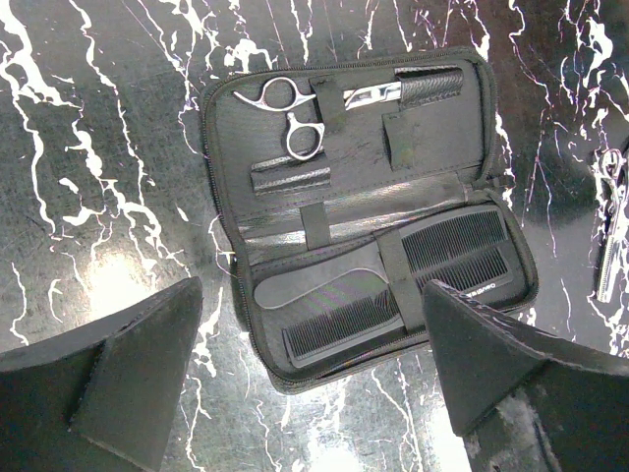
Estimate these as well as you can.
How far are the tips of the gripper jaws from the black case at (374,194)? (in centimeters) 15.3 cm
